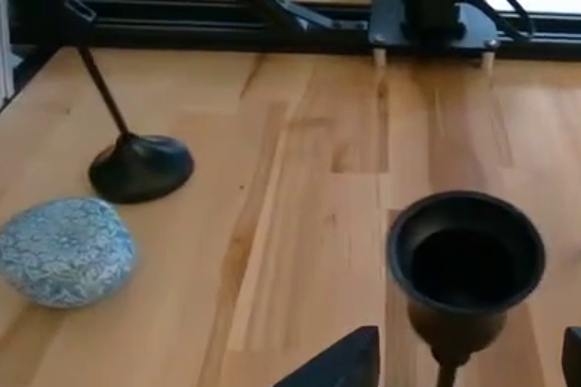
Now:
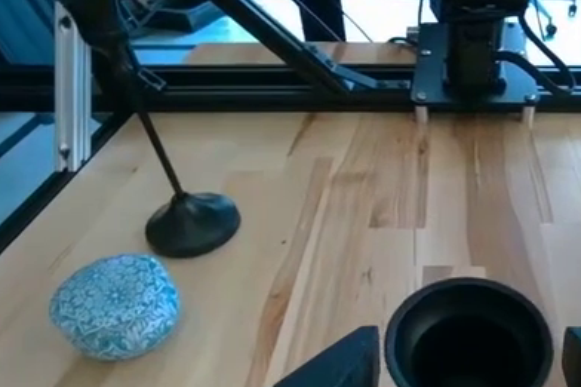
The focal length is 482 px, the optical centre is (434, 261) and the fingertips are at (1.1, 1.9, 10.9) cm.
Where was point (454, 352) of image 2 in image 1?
[444, 267]
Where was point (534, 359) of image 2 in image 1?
[524, 268]
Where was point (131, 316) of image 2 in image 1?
[84, 261]
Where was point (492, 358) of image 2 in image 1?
[481, 272]
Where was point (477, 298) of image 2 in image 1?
[472, 212]
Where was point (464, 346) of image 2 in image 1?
[453, 261]
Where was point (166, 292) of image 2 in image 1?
[121, 237]
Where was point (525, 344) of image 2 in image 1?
[517, 253]
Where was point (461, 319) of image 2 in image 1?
[456, 232]
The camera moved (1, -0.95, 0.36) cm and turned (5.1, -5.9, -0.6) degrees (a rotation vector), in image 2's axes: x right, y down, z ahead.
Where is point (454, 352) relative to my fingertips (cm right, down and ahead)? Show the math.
Match in image 1: (444, 267)
Lens distortion: small
Corrected for the turn = (444, 267) rotated by (-5.1, 5.9, 0.6) degrees = (494, 311)
Parallax in y = 311 − 352 = -41 px
Pixels from centre = 311 − 261 = 50 px
Depth = (focal length × move down − pixels from centre × move ahead) / parallax = (482 × (-0.95) − 50 × 0.36) / (-41) = (-457.9 − 18) / (-41) = -475.9 / (-41) = 11.6 cm
Right of the camera = (x − centre x) × depth / focal length = (454 − 434) × 11.6 / 482 = 0.5 cm
Down from the camera = (y − centre y) × depth / focal length = (352 − 261) × 11.6 / 482 = 2.2 cm
From the fingertips = (right, down, depth) − fingertips = (0.5, 2.2, 11.6) − (1.1, 1.9, 10.9) = (-0.6, 0.3, 0.7) cm
Would the fingertips close on that exact spot? maybe
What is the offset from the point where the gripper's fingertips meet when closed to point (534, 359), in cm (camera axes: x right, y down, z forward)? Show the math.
Match in image 1: (524, 268)
Lens distortion: small
Corrected for the turn = (524, 268) rotated by (-5.1, 5.9, 0.6) degrees = (577, 313)
Parallax in y = 313 − 359 = -46 px
Pixels from centre = 313 − 261 = 52 px
Depth = (focal length × move down − pixels from centre × move ahead) / parallax = (482 × (-0.95) − 52 × 0.36) / (-46) = (-457.9 − 18.72) / (-46) = -476.62 / (-46) = 10.4 cm
Right of the camera = (x − centre x) × depth / focal length = (534 − 434) × 10.4 / 482 = 2.2 cm
Down from the camera = (y − centre y) × depth / focal length = (359 − 261) × 10.4 / 482 = 2.1 cm
From the fingertips = (right, down, depth) − fingertips = (2.2, 2.1, 10.4) − (1.1, 1.9, 10.9) = (1.1, 0.2, -0.5) cm
Would the fingertips close on that exact spot? yes
